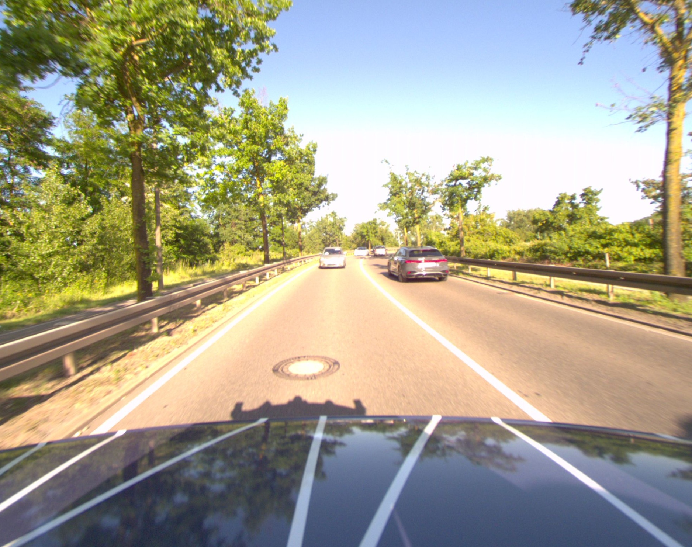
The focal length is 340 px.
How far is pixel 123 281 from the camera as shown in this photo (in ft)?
58.4

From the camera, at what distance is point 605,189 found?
23667mm

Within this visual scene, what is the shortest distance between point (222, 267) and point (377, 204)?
23.6 meters

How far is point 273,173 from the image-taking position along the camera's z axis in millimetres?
18179

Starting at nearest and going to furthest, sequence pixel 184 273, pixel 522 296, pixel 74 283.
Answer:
pixel 522 296
pixel 74 283
pixel 184 273

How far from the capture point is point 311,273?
65.8 ft

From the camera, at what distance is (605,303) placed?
8126 millimetres

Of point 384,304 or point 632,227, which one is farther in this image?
point 632,227

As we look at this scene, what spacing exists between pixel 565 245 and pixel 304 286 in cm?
1124

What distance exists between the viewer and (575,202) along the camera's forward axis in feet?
83.2

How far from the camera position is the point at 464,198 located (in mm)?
17814

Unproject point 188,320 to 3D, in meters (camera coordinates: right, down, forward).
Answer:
(-3.61, 1.06, 7.47)

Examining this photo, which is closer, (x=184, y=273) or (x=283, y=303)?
(x=283, y=303)

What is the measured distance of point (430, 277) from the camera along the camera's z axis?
1139cm

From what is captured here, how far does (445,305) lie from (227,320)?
217 inches

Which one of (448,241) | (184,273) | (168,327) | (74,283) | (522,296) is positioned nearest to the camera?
(168,327)

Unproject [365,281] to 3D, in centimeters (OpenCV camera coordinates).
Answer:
(79, 34, 1485)

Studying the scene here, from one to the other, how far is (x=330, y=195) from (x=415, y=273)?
2046 cm

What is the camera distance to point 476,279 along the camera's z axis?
13.6 m

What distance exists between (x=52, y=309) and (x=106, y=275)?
237 inches

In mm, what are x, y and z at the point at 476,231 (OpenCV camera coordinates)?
(12386, -4165, 33072)

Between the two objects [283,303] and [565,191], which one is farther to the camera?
[565,191]

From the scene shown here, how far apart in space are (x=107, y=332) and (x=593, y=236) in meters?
17.8
